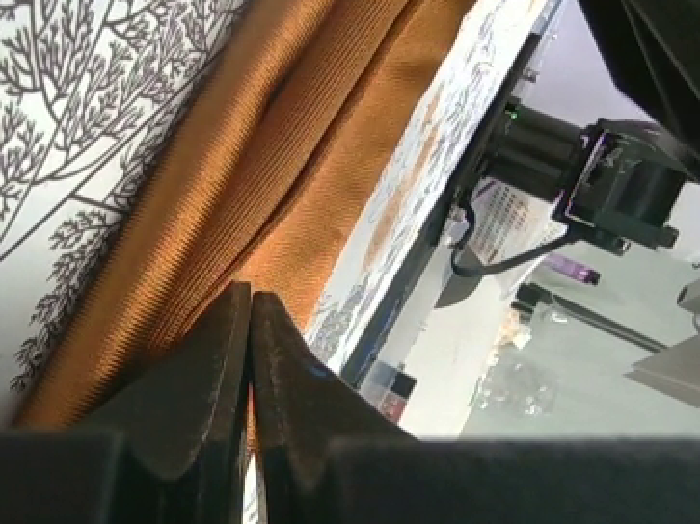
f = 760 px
the spot at column 581, row 166/the spot at column 621, row 72 closer to camera - The spot at column 621, row 72.
shallower of the spot at column 251, row 324 and the spot at column 436, row 521 - The spot at column 436, row 521.
distance the spot at column 357, row 183 to the spot at column 14, row 124 - 0.104 m.
the spot at column 621, row 72 → the spot at column 251, row 324 length - 0.134 m.
estimated depth of the spot at column 357, row 183 - 0.170 m.
the spot at column 436, row 521 → the spot at column 581, row 166 length - 0.559 m.
